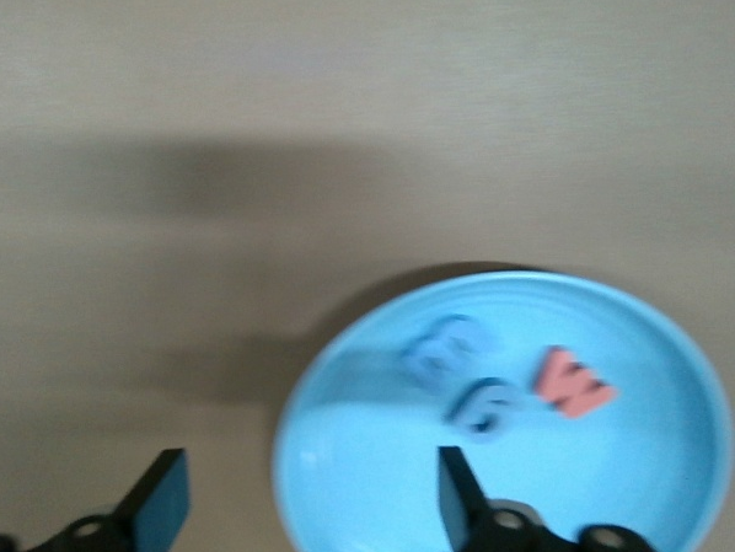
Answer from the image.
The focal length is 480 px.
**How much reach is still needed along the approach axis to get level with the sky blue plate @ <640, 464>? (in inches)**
Approx. 2 inches.

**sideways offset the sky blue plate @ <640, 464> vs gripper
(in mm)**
Just about 153 millimeters right.

